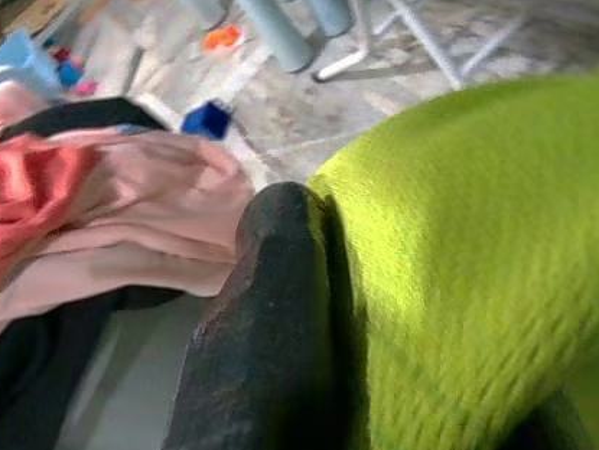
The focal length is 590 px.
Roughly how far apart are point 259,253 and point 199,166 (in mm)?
434

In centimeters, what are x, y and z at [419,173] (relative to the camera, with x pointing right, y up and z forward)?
(1.4, 0.6, 6.6)

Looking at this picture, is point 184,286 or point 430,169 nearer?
point 430,169

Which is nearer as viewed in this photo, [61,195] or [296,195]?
[296,195]

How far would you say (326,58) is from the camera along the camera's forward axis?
135.4 centimetres

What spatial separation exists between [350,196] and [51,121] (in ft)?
1.51

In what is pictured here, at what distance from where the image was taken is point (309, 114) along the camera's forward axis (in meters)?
1.31

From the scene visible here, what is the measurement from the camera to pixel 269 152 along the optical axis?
1322mm

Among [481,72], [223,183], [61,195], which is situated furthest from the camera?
[481,72]

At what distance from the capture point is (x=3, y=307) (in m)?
0.36

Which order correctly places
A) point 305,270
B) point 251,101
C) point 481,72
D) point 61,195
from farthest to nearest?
point 251,101
point 481,72
point 61,195
point 305,270

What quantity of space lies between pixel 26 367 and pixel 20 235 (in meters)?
0.10

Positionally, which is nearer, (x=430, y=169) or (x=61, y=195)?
(x=430, y=169)

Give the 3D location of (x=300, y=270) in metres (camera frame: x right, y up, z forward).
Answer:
(0.000, -0.005, 0.063)

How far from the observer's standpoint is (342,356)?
62mm

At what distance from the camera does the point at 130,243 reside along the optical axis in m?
0.41

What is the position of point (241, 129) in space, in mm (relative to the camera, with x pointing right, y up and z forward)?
(-140, 233, 1403)

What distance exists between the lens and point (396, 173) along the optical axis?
6.9 cm

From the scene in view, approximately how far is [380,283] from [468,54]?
47.32 inches

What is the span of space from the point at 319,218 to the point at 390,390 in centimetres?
2.6

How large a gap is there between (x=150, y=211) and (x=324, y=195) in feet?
1.21

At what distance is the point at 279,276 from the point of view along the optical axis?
6.2 cm

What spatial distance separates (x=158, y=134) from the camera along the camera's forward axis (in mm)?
477
